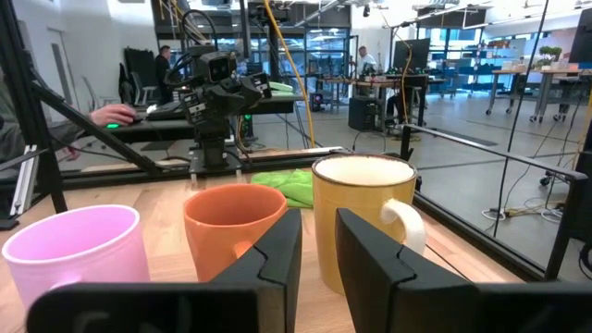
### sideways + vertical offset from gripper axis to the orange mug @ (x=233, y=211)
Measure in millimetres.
Left 72 mm and down 90 mm

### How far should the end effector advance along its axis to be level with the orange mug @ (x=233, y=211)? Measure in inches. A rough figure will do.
7 in

